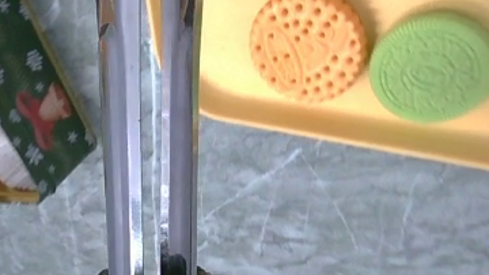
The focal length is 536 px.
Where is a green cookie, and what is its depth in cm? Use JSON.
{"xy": [434, 67], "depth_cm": 19.9}
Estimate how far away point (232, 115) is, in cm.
25.7
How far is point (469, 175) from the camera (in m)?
0.232
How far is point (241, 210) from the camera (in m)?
0.316
